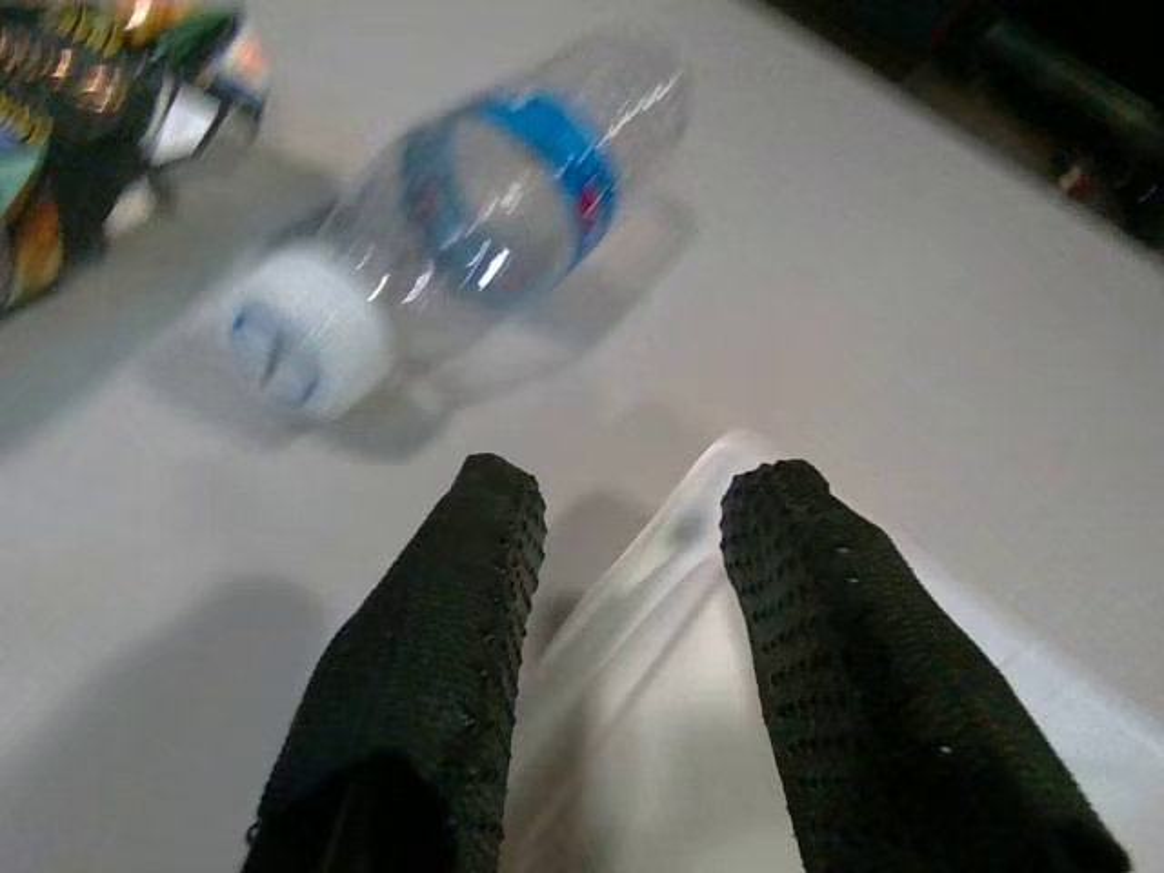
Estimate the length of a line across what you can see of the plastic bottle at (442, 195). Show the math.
True span ≈ 4.8 cm
Opposite edges: (403, 138), (514, 301)
Span in pixels = √((514 − 403)² + (301 − 138)²) = 197 px
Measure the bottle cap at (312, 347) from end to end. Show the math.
True span ≈ 3.3 cm
Opposite edges: (254, 266), (353, 404)
Span in pixels = √((353 − 254)² + (404 − 266)²) = 170 px
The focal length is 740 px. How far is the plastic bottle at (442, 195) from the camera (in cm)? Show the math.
Distance from the camera = focal length × true span ÷ span in pixels = 740 × 4.8 ÷ 197 = 18.0 cm
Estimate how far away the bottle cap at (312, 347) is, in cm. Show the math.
Distance from the camera = focal length × true span ÷ span in pixels = 740 × 3.3 ÷ 170 = 14.4 cm
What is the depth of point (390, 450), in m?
0.176
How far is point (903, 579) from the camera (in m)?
0.071
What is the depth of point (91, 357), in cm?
16.2
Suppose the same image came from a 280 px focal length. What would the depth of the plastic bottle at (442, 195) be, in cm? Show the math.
Distance from the camera = focal length × true span ÷ span in pixels = 280 × 4.8 ÷ 197 = 6.8 cm
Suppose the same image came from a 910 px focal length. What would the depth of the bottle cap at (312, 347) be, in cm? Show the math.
Distance from the camera = focal length × true span ÷ span in pixels = 910 × 3.3 ÷ 170 = 17.7 cm
